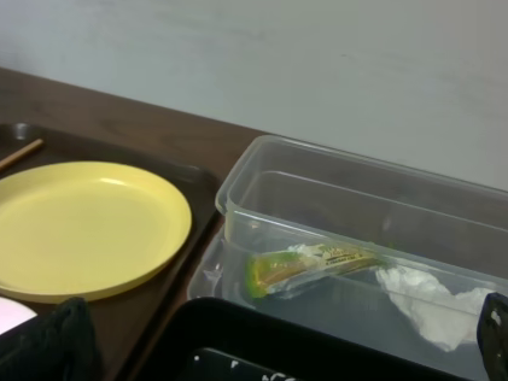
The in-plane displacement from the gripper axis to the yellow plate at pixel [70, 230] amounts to 7 inches to the left and 4 inches down.
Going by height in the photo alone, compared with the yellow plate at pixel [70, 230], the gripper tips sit lower.
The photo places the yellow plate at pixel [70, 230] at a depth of 14 inches.
